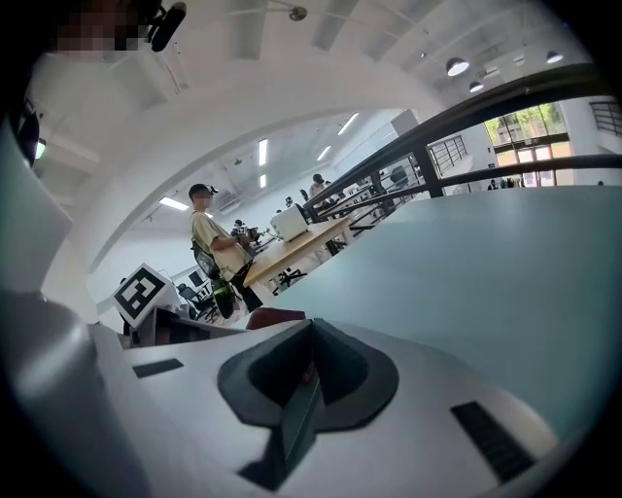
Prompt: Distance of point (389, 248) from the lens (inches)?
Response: 12.9 inches

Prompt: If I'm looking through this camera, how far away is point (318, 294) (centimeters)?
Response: 31.3 centimeters

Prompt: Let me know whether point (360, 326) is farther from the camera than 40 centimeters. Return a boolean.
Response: False

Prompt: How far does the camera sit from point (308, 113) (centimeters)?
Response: 167.4 centimeters

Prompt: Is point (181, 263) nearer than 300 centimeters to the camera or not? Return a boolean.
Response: False

